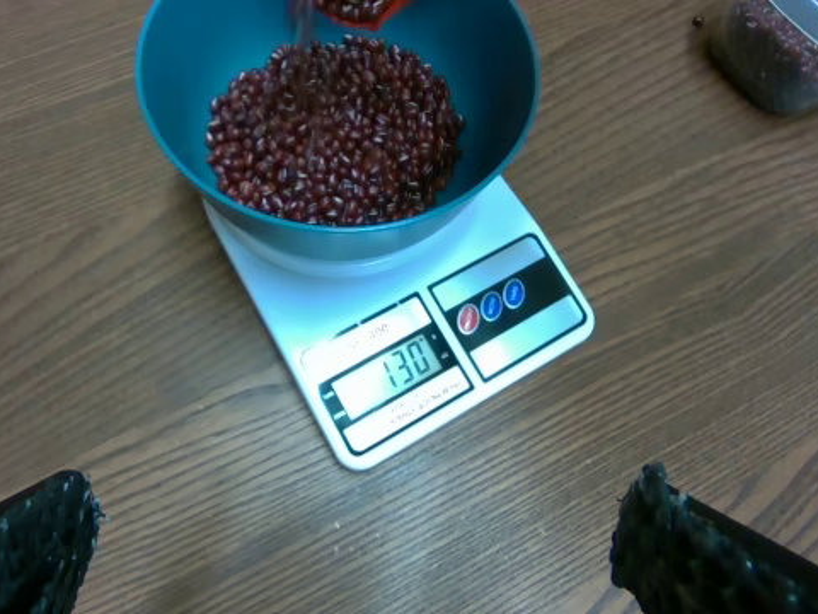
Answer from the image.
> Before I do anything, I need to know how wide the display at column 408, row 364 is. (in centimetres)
~2.1 centimetres
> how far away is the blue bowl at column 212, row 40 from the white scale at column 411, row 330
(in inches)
~6.7 inches
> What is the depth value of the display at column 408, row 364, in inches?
~10.6 inches
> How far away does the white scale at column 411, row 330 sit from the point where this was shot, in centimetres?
~27.3 centimetres
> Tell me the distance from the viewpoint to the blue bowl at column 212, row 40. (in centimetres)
~26.6 centimetres
